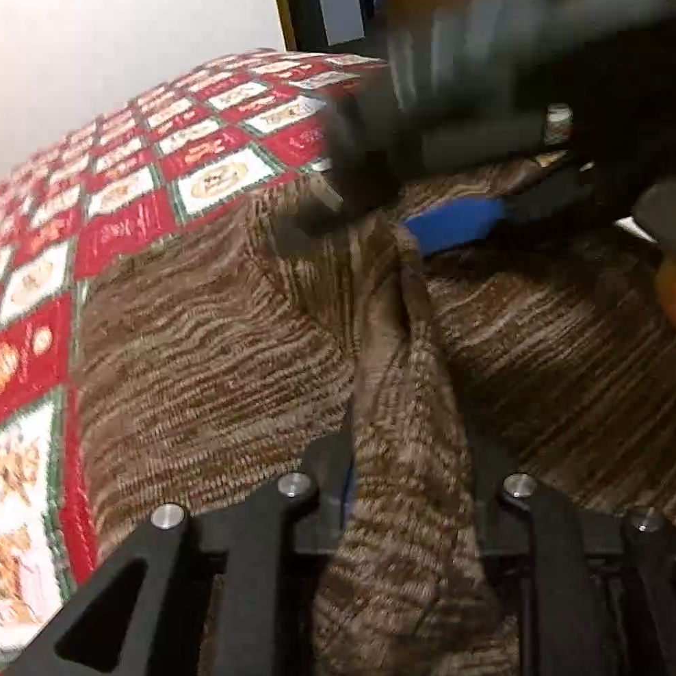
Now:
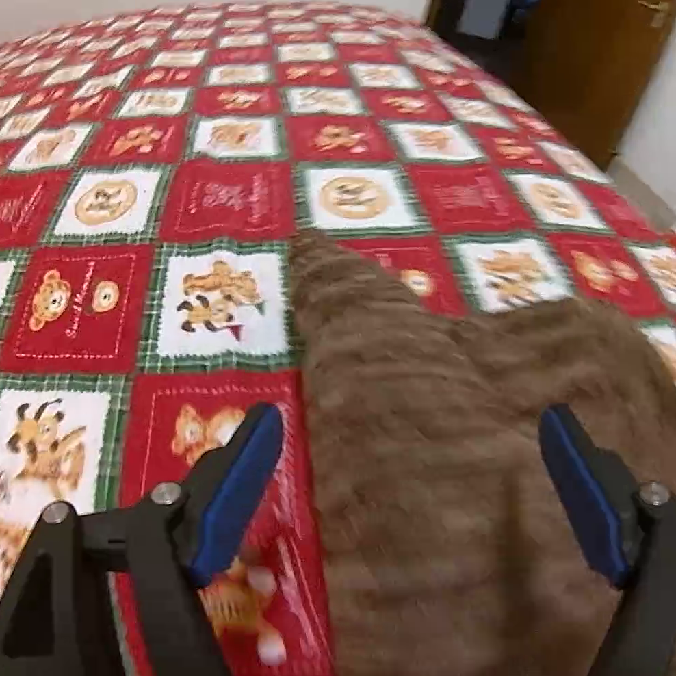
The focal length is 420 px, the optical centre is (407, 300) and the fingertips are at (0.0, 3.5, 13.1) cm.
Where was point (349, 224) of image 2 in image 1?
[218, 197]
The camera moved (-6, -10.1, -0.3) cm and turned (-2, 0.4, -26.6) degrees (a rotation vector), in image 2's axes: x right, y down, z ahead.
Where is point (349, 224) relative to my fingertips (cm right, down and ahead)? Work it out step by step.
Match in image 1: (218, 197)
Lens distortion: too large to triangulate
Depth by eye ≈ 31.1 cm
Right of the camera = (x - centre x) · depth / focal length = (349 - 407) · 31.1 / 420 = -4.3 cm
Down from the camera = (y - centre y) · depth / focal length = (224 - 300) · 31.1 / 420 = -5.6 cm
Offset = (right, down, depth) - fingertips = (-4.3, -5.6, 31.1) - (0.0, 3.5, 13.1) = (-4.3, -9.1, 18.0) cm
If I closed now, would that point be between the fingertips? no
